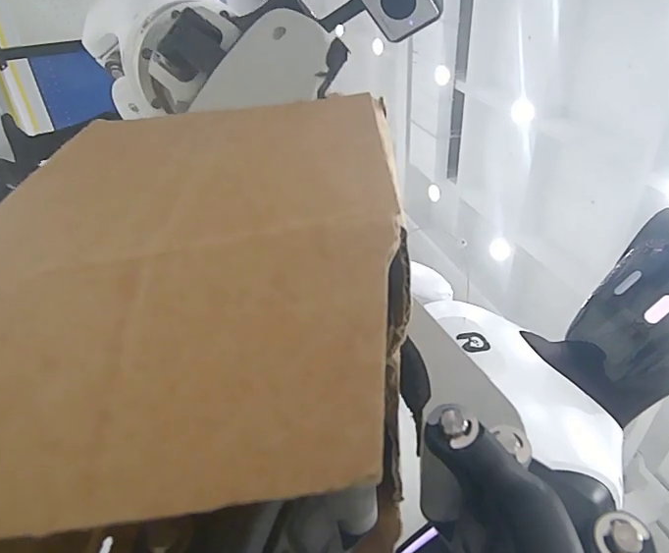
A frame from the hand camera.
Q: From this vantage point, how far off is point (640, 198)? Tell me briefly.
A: The estimated depth of point (640, 198) from the camera is 4.04 m.
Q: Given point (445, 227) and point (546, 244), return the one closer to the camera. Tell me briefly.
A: Looking at point (445, 227) and point (546, 244), the camera sits closer to point (546, 244).
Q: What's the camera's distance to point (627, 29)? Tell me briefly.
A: Seen from the camera, point (627, 29) lies at a depth of 3.83 m.
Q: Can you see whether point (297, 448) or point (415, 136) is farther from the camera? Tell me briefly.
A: Between point (297, 448) and point (415, 136), the greater distance from the camera belongs to point (415, 136).
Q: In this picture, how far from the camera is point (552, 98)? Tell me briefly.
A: The z-distance from the camera to point (552, 98) is 4.58 m.
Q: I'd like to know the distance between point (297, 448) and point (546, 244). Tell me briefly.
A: Point (297, 448) and point (546, 244) sit about 5.53 m from each other.
